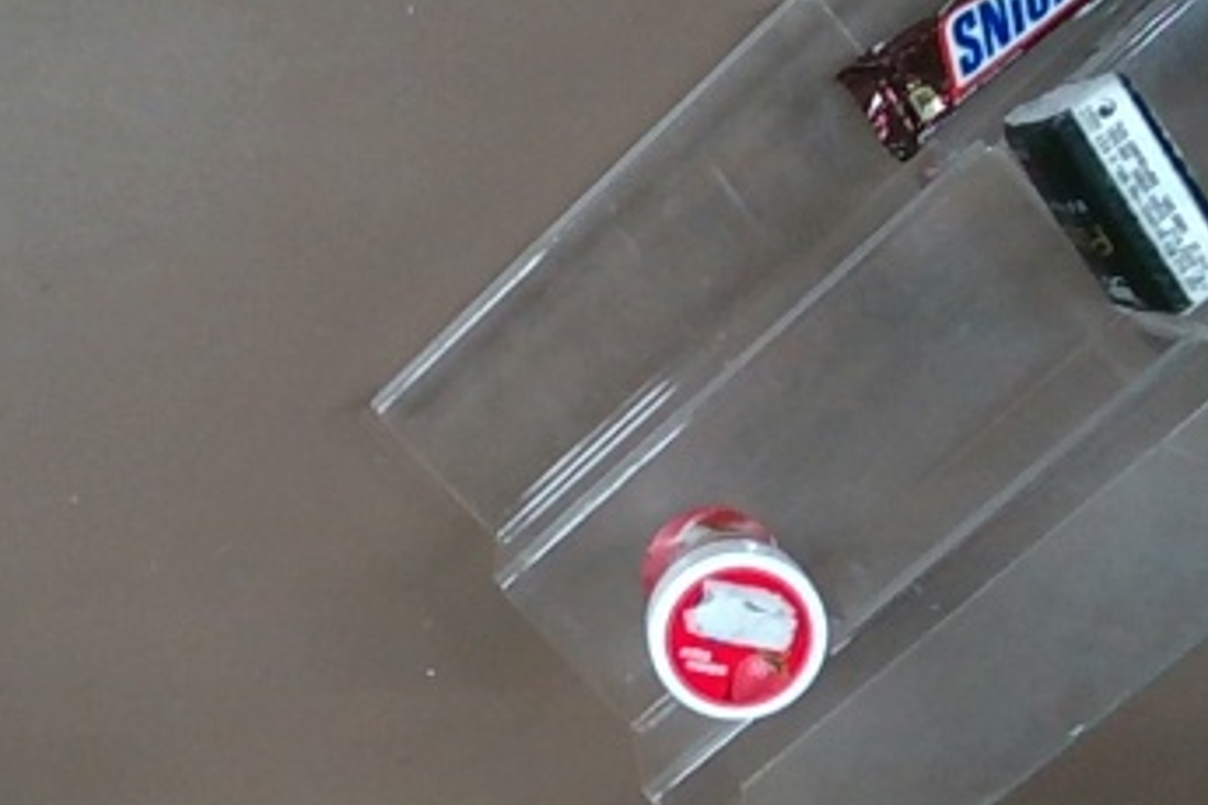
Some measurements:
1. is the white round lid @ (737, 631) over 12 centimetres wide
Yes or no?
No
